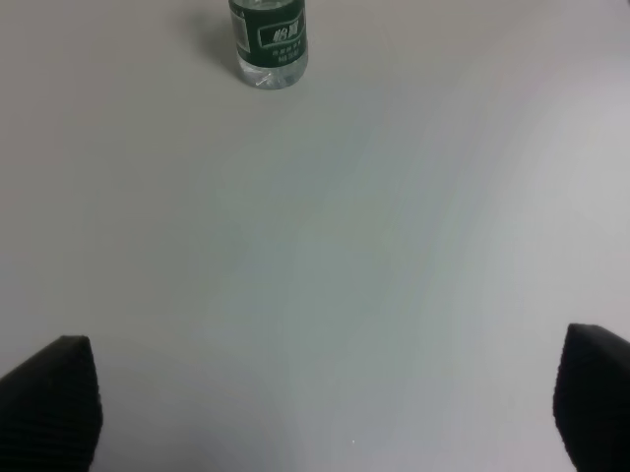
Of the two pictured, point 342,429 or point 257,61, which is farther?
point 257,61

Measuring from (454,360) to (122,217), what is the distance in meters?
0.24

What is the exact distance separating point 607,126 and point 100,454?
1.363 feet

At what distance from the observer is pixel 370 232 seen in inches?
15.90

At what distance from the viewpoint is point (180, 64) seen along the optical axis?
0.52 metres

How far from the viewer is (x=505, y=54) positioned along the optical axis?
50.9cm

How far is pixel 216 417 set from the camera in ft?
1.08

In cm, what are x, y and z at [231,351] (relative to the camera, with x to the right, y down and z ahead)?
(-4.8, 6.7, 35.4)

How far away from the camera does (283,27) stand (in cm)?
45.2

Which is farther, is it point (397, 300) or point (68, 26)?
point (68, 26)

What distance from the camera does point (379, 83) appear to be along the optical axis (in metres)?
0.49

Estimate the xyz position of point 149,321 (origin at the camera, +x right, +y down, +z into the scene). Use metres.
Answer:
(-0.101, 0.050, 0.368)

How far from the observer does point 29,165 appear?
1.469ft

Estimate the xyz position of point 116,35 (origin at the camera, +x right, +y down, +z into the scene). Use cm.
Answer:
(-17.7, -18.4, 54.1)

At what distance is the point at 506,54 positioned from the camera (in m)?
0.51

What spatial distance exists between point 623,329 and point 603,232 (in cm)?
7.2

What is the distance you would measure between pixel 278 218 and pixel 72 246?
0.14 metres

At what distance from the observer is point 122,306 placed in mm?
374

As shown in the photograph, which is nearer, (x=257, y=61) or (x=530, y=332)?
(x=530, y=332)

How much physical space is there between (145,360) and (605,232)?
0.31 metres

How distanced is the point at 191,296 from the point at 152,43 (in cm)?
27.1
